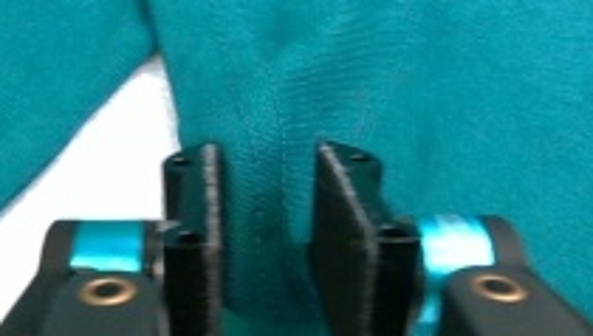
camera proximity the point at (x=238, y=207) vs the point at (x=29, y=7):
The point at (x=238, y=207)
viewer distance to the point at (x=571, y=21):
0.141 m
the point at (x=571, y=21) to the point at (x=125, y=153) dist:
0.097 m
